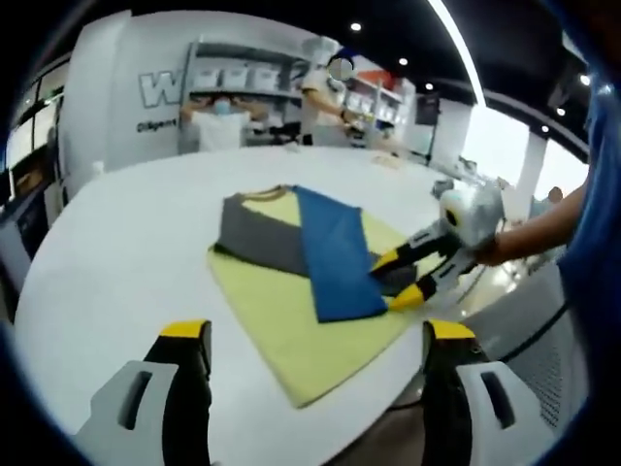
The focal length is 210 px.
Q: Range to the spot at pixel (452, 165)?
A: Approx. 284.1 cm.
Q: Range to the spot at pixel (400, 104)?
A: Approx. 376.7 cm.
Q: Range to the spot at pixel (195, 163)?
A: Approx. 72.5 cm.
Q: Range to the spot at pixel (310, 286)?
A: Approx. 26.1 cm.
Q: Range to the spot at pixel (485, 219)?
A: Approx. 17.6 cm.
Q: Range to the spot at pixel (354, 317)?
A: Approx. 22.5 cm.
